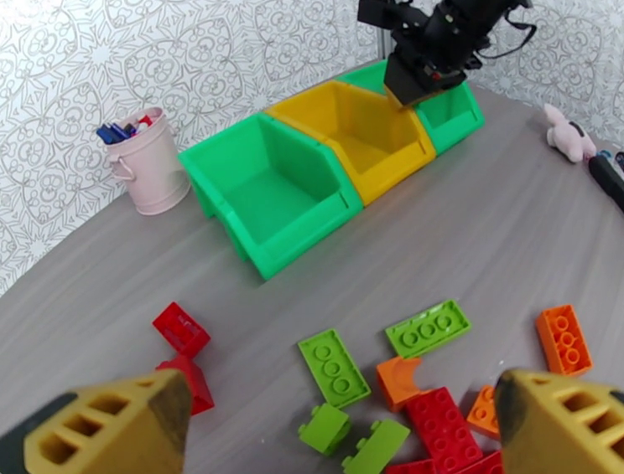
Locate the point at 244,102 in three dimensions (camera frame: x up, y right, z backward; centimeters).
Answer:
(24.3, -12.5, -59.8)

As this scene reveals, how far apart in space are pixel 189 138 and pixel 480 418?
0.57m

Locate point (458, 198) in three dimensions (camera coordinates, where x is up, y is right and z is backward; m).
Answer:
(0.043, 0.164, -0.369)

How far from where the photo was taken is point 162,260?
0.38 meters

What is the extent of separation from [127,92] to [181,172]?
0.570ft

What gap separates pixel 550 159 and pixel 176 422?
1.665 feet

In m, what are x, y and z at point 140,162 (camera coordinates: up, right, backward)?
(0.088, -0.210, -0.380)

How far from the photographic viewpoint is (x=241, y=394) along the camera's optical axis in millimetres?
259

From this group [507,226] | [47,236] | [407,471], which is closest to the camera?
[407,471]

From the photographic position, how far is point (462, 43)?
0.26 meters

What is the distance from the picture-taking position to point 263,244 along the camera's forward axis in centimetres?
30.6

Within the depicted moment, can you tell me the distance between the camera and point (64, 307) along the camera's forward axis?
35.0 cm

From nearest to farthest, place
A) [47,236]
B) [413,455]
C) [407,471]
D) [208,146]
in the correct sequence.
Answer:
[407,471] < [413,455] < [208,146] < [47,236]

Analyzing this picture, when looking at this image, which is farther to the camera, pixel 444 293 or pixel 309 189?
pixel 309 189

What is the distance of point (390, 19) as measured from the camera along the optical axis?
1.058 feet

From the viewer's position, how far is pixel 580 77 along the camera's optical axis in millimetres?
431

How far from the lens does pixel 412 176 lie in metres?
0.41

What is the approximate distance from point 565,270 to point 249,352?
312 millimetres

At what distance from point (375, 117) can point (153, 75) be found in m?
0.35

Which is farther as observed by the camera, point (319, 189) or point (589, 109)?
point (589, 109)

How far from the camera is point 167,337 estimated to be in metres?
0.28

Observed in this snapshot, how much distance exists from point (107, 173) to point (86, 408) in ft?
1.73
